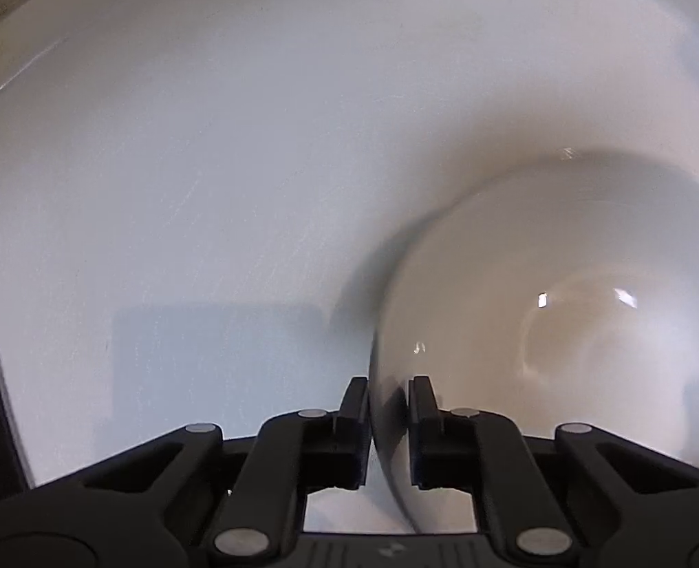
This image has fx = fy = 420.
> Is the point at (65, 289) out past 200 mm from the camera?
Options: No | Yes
Yes
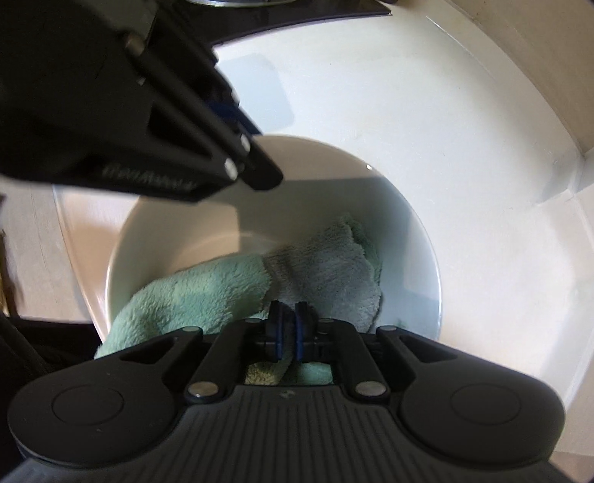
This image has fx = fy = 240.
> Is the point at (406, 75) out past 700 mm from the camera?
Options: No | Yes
No
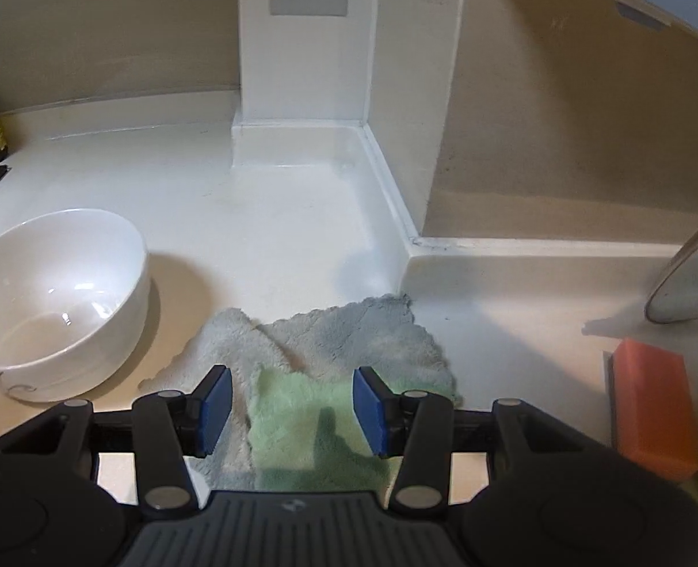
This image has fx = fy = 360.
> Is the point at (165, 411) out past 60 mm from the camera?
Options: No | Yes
Yes
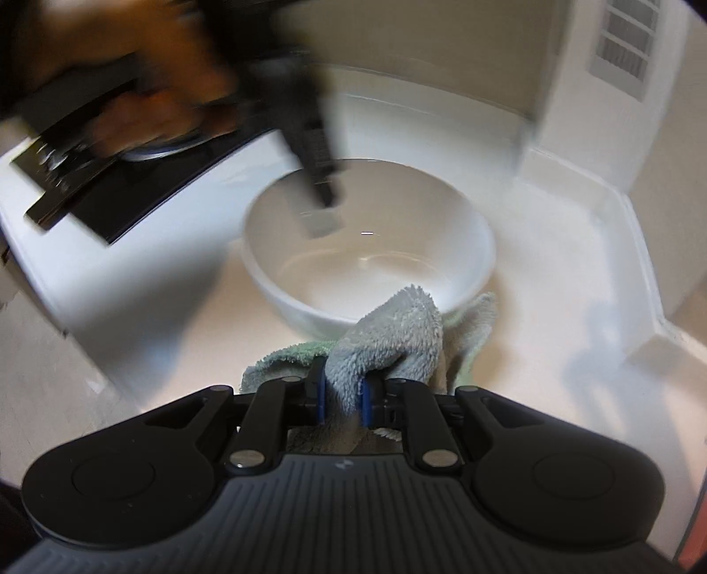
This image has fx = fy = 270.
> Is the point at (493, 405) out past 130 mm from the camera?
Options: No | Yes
No
